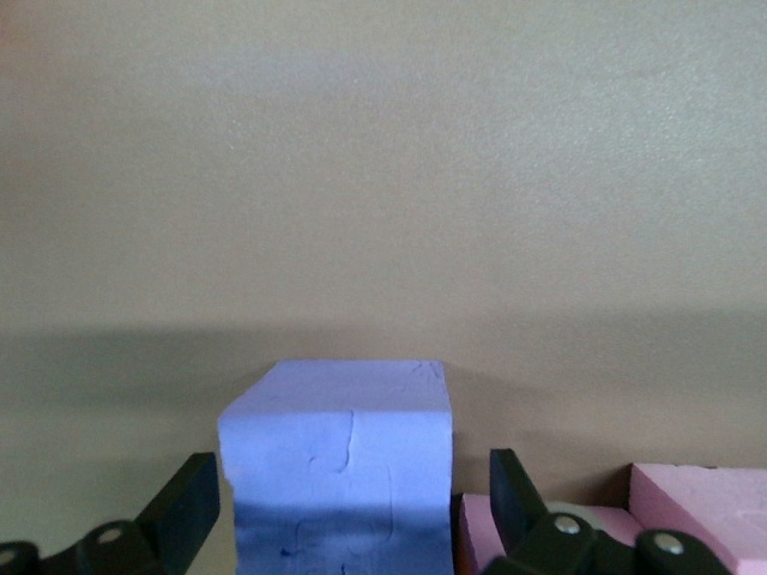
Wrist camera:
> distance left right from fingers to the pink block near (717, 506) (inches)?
Just about 4.6 inches to the right.
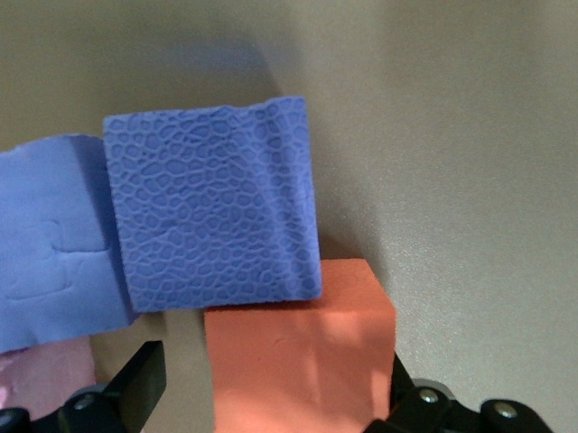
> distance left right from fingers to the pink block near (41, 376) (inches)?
Just about 3.4 inches to the left.
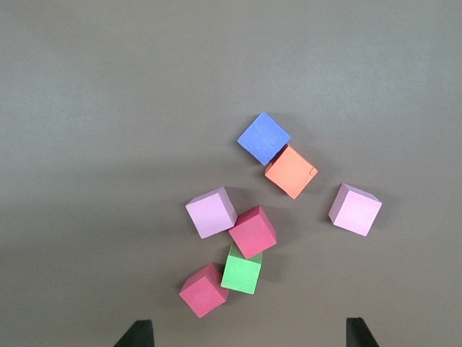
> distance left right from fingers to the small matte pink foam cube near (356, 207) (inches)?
Just about 5.9 inches to the right.
